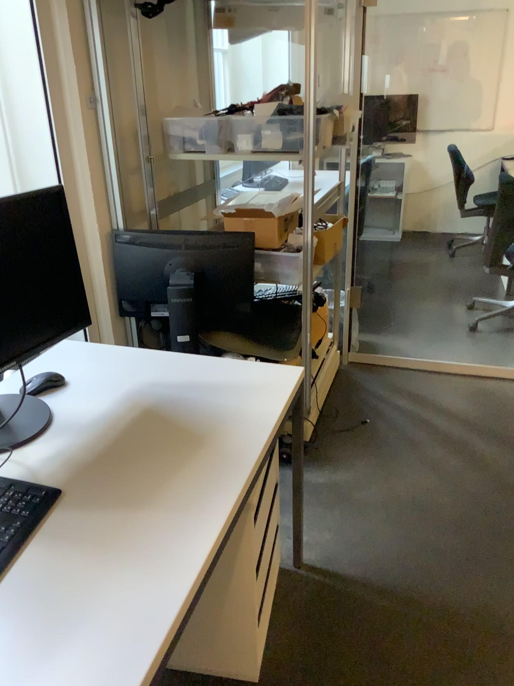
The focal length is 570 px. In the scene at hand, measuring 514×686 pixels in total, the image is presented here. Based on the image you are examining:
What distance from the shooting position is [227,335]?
2436 mm

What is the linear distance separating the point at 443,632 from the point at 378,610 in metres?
0.19

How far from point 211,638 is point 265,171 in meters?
2.02

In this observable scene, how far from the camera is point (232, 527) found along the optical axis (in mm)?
1365

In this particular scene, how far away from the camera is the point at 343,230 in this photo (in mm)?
2920

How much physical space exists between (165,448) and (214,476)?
5.8 inches

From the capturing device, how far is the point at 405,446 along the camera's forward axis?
98.4 inches

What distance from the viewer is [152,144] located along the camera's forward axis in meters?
2.36

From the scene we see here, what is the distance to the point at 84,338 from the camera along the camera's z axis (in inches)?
85.6

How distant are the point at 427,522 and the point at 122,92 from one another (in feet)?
6.38

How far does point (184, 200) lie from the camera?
2.82 m

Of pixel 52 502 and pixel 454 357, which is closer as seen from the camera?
pixel 52 502

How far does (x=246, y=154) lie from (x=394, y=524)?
1527 mm

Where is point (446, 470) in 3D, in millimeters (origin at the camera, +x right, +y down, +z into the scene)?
(769, 519, 2333)

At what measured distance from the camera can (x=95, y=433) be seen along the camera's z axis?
1.33m

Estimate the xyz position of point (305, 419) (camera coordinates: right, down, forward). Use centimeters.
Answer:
(16, 24, 182)

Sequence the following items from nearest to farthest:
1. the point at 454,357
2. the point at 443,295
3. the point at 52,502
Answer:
the point at 52,502 < the point at 454,357 < the point at 443,295

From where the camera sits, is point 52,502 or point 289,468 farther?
point 289,468

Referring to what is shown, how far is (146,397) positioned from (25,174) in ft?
3.90

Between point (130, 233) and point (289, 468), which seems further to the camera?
point (130, 233)

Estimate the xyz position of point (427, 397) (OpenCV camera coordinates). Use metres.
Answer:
(0.85, 0.27, 2.86)

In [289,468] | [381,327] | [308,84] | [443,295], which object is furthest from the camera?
[443,295]

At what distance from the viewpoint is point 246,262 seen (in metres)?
2.30
